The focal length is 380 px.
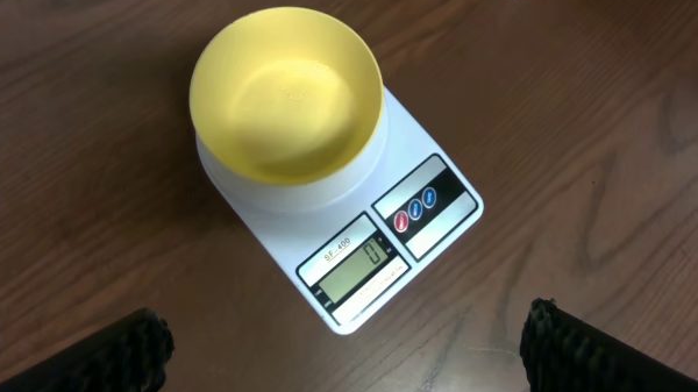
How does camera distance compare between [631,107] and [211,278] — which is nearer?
[211,278]

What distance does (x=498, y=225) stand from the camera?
30.9cm

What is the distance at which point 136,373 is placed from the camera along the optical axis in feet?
0.27

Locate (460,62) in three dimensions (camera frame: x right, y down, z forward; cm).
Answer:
(10.0, -12.1, 34.0)

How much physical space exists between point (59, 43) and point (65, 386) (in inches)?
14.40

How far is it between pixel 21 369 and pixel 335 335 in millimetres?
223

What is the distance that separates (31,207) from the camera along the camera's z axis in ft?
0.95

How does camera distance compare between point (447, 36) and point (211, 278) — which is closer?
point (211, 278)

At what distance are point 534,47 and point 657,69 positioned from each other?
0.12 m

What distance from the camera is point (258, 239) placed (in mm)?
273

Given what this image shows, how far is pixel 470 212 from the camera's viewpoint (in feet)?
0.96

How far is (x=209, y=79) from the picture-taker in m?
0.24

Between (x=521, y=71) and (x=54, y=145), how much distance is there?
1.324ft

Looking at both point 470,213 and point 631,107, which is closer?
point 470,213

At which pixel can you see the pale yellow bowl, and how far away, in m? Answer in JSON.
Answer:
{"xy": [287, 97], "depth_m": 0.275}

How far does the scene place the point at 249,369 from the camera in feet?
0.90

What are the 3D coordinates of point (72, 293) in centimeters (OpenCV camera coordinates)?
(-20.5, 7.3, 27.7)

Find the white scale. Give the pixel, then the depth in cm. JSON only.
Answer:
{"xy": [391, 235], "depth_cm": 28.3}

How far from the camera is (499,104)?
33.3cm
